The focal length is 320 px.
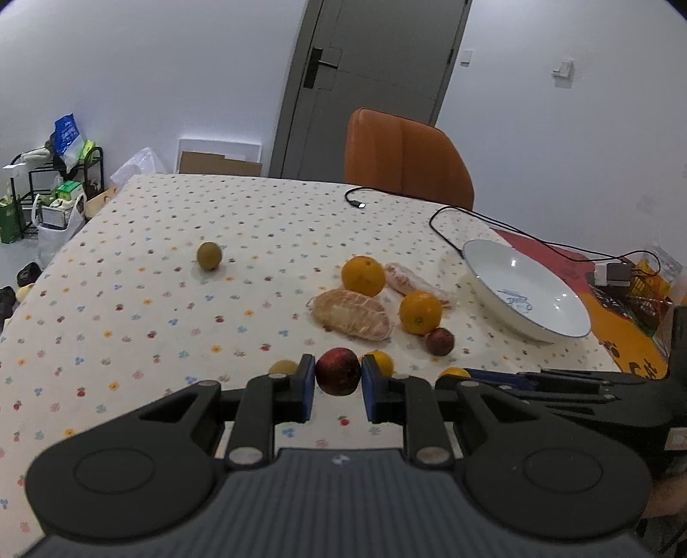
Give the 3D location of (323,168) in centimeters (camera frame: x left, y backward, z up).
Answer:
(9.4, -169.9, 66.3)

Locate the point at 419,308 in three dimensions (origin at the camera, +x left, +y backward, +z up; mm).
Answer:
(-68, -268, -18)

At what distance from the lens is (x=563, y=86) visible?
0.80 meters

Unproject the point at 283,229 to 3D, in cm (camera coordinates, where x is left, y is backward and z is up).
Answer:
(7.0, -38.5, 7.0)

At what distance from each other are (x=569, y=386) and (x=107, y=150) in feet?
6.53

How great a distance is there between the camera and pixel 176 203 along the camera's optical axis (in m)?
0.38

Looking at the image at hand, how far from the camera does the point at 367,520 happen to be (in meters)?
0.04

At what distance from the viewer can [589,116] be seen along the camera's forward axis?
2.386 feet

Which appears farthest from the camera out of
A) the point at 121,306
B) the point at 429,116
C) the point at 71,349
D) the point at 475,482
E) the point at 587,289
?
the point at 429,116

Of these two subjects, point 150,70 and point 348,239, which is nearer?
point 348,239

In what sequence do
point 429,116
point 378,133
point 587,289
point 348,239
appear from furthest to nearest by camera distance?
point 429,116
point 378,133
point 587,289
point 348,239

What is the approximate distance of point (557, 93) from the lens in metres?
0.84

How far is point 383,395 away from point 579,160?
3.851ft

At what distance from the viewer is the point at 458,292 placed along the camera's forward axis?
0.37 m

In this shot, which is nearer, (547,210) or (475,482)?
(475,482)

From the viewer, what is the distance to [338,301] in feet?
0.88

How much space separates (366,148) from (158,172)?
1222 mm

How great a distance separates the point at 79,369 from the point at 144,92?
5.546 ft

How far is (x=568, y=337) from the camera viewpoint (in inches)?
10.79

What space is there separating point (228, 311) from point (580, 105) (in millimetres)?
1258

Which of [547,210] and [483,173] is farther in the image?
[483,173]

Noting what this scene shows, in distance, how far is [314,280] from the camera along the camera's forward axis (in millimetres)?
315

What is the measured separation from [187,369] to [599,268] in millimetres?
809
